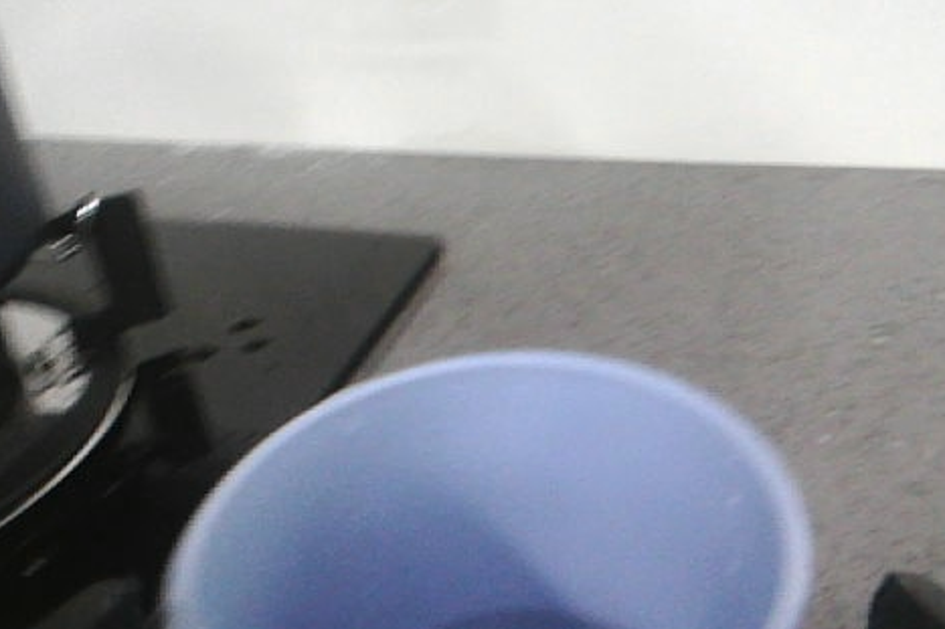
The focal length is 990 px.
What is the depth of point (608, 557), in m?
0.173
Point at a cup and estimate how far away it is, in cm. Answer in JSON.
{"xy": [486, 603], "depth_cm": 18.4}
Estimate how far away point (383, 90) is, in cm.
50.6
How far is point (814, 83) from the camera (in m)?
0.448
